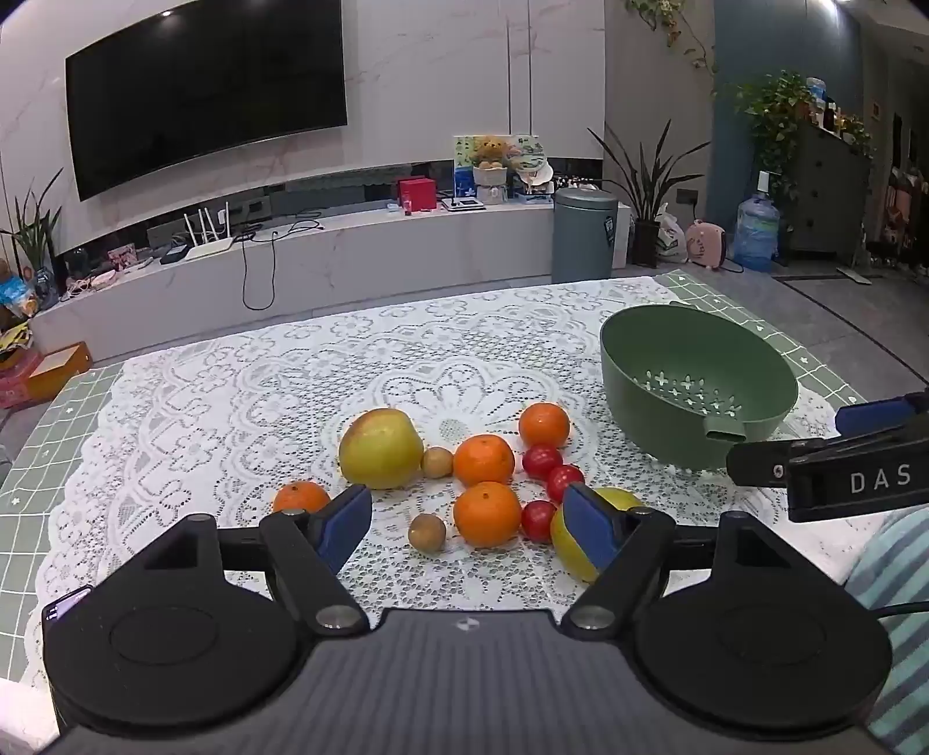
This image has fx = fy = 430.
* **the orange at (485, 512) real width:** 4.5 centimetres
* **the fruit at (382, 446) width (real):** 6.4 centimetres
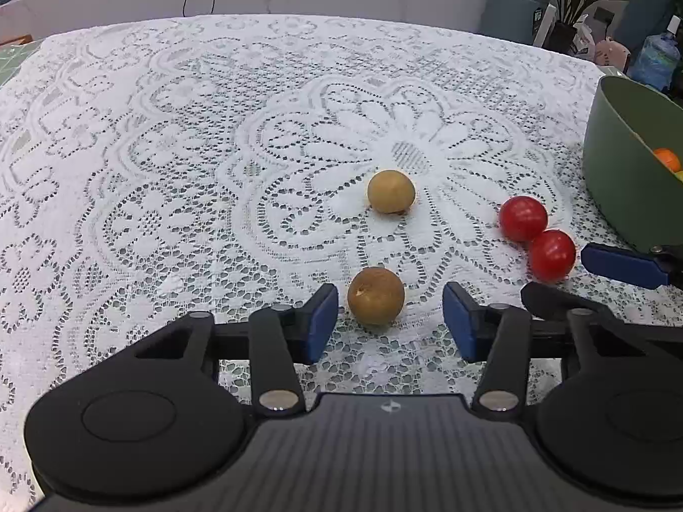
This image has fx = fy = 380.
* **the round brown fruit at (375, 296) real width:** 2.6 centimetres
